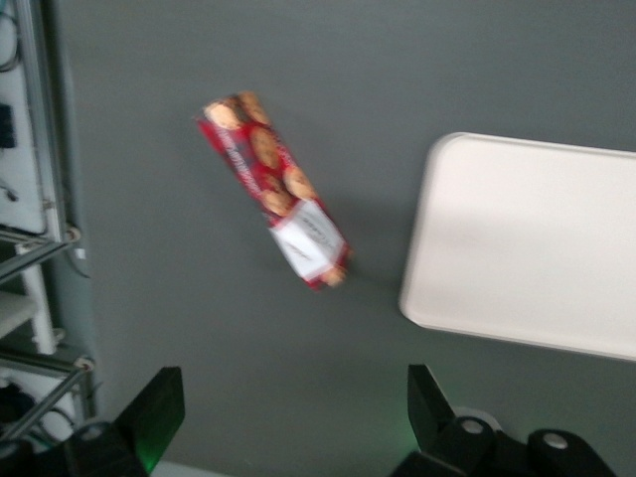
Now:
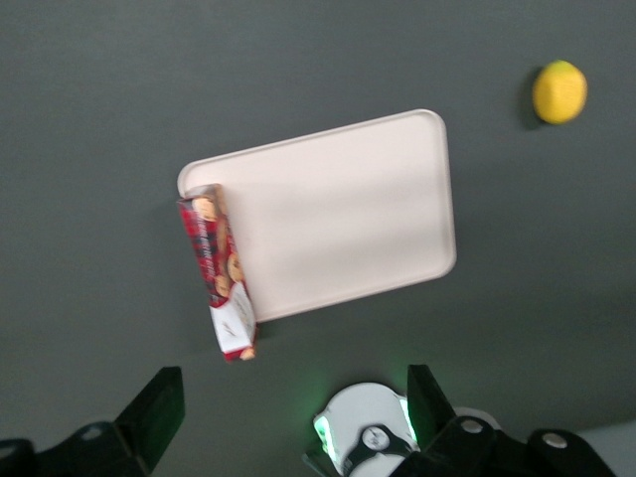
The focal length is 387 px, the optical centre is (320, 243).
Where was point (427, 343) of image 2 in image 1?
[581, 405]
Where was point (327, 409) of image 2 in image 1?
hidden
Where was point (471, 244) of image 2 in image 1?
out of view
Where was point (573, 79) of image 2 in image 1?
out of view
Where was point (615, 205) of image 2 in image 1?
out of view
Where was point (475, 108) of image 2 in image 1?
out of view
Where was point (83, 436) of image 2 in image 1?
on the gripper
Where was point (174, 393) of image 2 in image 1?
on the gripper
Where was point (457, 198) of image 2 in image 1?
out of view
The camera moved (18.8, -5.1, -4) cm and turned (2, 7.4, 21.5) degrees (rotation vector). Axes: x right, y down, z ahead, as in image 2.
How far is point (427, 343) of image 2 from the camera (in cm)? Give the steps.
In image 1: (581, 405)
Lens distortion: small
Corrected for the turn = (581, 405) rotated by (-2, -7.4, -21.5) degrees = (556, 316)
Shift in x = 556 − 427 = 129 px
Pixels from centre = 556 − 320 = 236 px
Depth = (focal length × move right − pixels from centre × move ahead) ÷ shift = (387 × 18.8 − 236 × (-4)) ÷ 129 = (7275.6 − (-944)) ÷ 129 = 8219.6 ÷ 129 = 63.7 cm
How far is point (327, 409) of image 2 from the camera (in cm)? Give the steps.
In image 1: hidden, so can't triangulate
Estimated depth ≈ 62.8 cm
